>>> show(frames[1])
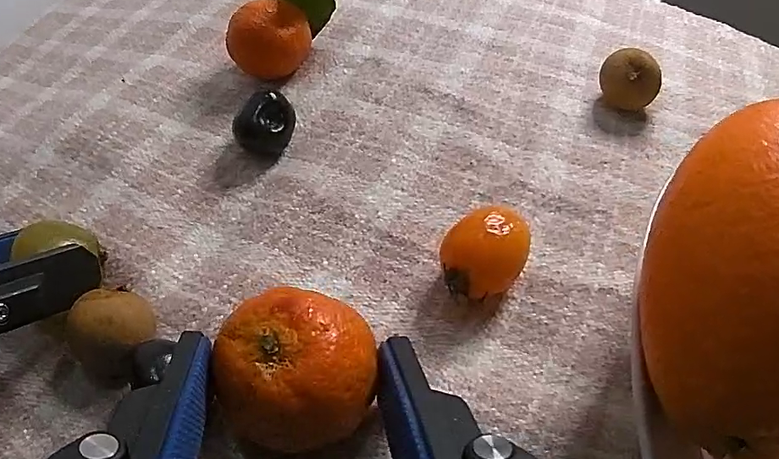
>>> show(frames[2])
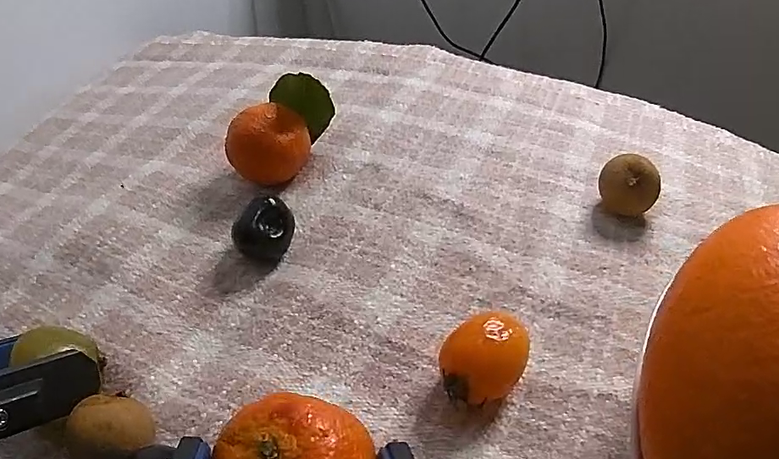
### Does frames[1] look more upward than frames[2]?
no

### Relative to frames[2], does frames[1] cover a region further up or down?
down

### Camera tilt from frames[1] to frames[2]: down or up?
up

